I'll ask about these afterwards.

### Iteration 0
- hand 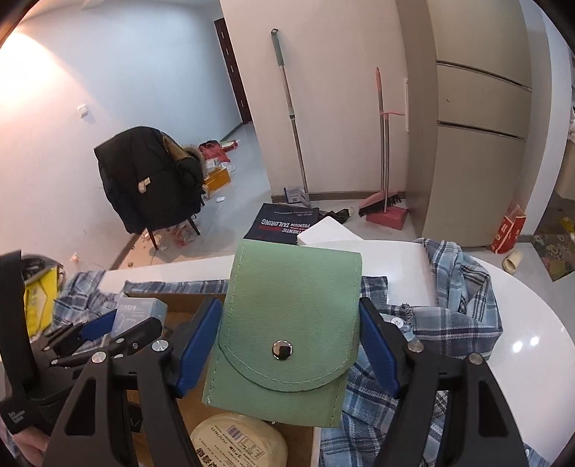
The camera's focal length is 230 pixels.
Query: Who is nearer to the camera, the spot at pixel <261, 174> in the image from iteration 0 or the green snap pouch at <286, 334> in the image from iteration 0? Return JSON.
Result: {"estimate": "green snap pouch at <286, 334> in the image from iteration 0"}

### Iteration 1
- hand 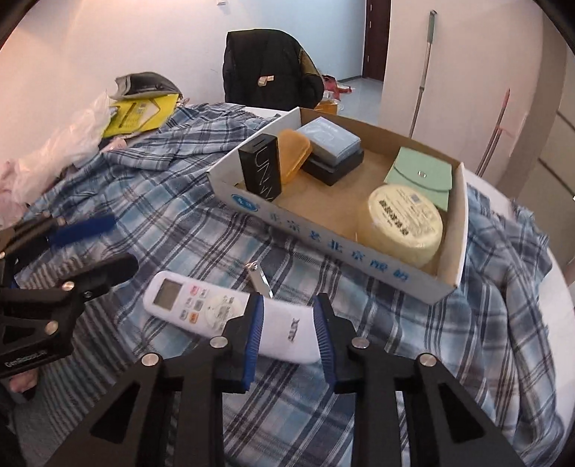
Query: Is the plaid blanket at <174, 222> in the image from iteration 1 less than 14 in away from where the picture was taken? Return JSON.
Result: {"estimate": true}

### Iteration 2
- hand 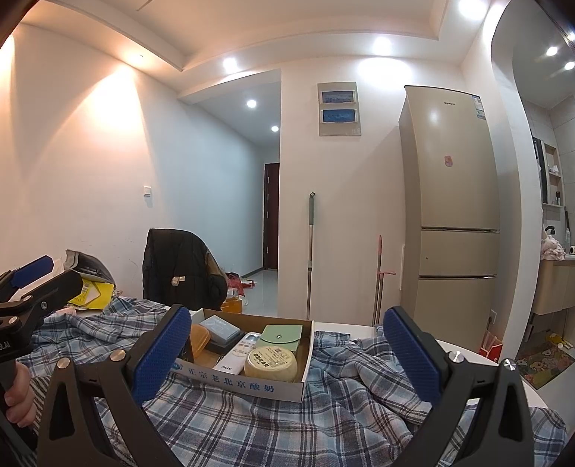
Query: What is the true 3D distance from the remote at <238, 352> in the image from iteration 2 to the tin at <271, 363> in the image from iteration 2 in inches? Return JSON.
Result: {"estimate_in": 3.7}
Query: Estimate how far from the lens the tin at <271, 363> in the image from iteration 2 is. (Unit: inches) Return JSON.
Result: {"estimate_in": 10.4}
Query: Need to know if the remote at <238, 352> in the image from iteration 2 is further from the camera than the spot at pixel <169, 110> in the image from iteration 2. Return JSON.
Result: {"estimate": false}
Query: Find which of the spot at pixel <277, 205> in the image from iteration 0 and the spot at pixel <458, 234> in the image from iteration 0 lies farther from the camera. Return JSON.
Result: {"estimate": "spot at pixel <277, 205> in the image from iteration 0"}
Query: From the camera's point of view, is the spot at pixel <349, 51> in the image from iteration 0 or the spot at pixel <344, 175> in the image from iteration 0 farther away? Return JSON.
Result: {"estimate": "spot at pixel <344, 175> in the image from iteration 0"}
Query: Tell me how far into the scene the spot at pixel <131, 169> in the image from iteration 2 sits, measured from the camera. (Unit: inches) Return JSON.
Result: {"estimate_in": 65.8}
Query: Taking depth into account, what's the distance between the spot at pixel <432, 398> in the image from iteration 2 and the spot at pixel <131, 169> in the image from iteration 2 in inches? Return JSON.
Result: {"estimate_in": 89.5}
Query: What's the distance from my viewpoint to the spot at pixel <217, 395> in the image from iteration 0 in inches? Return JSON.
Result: {"estimate_in": 3.4}
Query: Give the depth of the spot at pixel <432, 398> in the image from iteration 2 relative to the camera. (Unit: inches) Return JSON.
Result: {"estimate_in": 2.1}
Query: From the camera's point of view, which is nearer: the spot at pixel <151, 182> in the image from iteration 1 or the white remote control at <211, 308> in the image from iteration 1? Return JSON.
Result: {"estimate": "white remote control at <211, 308> in the image from iteration 1"}
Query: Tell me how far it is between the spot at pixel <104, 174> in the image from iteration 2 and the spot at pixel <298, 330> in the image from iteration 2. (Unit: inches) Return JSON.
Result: {"estimate_in": 76.0}
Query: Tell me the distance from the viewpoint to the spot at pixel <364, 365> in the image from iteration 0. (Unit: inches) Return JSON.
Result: {"estimate_in": 6.4}
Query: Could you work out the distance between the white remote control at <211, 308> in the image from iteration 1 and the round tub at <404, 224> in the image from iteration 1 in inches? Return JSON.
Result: {"estimate_in": 5.9}
